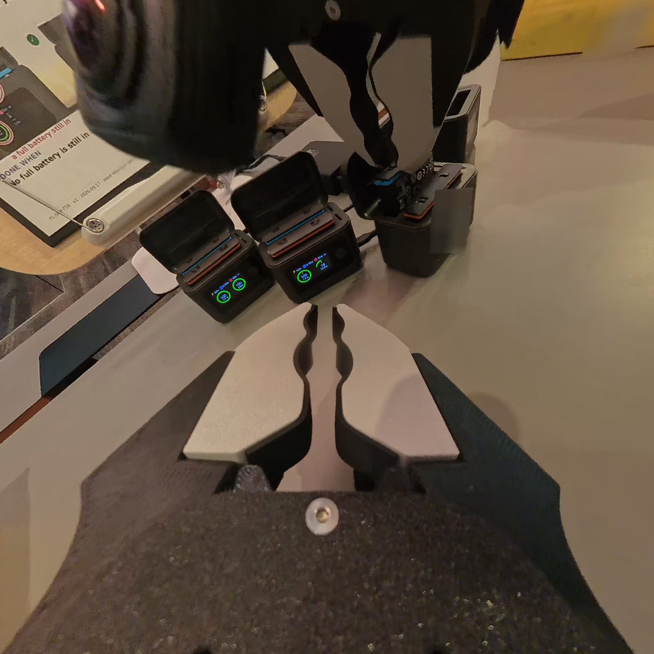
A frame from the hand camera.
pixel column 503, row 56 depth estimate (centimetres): 37.7
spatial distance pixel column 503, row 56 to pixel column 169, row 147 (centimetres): 53.8
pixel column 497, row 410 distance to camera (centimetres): 15.2
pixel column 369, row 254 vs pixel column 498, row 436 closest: pixel column 498, row 436
